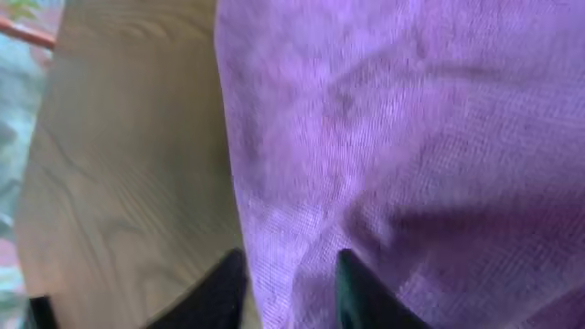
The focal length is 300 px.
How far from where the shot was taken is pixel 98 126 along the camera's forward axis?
38.8 cm

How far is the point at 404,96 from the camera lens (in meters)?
0.129

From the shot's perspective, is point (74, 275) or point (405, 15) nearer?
point (405, 15)

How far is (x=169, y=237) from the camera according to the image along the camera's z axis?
244 millimetres

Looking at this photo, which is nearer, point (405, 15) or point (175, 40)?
point (405, 15)

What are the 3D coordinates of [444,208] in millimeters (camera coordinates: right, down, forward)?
(56, 16, 106)

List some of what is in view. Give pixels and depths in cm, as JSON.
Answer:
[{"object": "cloth", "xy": [412, 109], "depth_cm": 12.4}]

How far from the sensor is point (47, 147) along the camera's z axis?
0.549 metres

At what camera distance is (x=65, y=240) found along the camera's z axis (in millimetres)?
410

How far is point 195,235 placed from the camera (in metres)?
0.223

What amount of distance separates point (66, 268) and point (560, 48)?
518 mm

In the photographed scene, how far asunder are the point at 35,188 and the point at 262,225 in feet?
2.057

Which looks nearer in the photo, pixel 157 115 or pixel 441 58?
pixel 441 58

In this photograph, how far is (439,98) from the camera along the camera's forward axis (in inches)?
4.61

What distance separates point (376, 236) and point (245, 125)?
0.107 m

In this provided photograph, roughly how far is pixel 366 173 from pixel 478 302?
2.36 inches

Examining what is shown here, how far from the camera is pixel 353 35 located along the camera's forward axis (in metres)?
0.155

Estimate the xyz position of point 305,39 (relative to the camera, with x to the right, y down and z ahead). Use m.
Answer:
(0.009, -0.073, 0.175)
